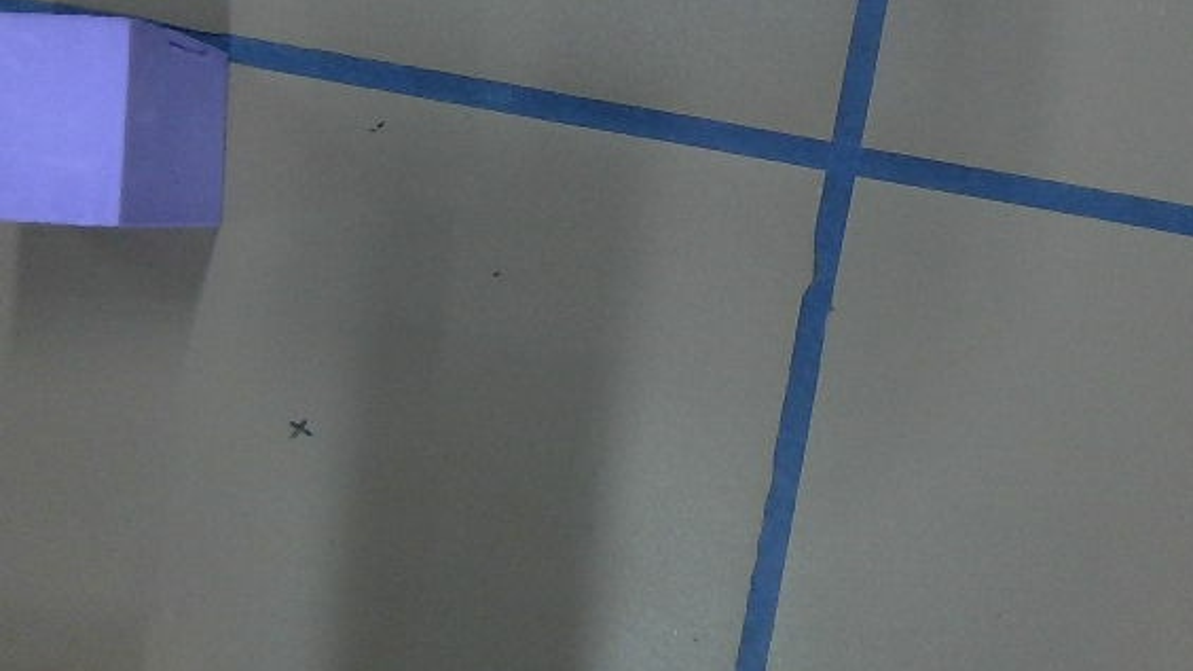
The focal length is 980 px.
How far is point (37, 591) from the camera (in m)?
0.334
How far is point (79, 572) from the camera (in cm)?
33.4
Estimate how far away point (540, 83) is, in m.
0.335
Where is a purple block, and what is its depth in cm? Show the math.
Pixel: (111, 100)
Endpoints: (107, 226), (115, 17)
Apparent size = √((115 − 107)² + (226 − 17)²) = 209 px
Actual size ≈ 5.9 cm
Distance = focal length × actual size / apparent size = 980 × 5.9 / 209 = 27.7 cm
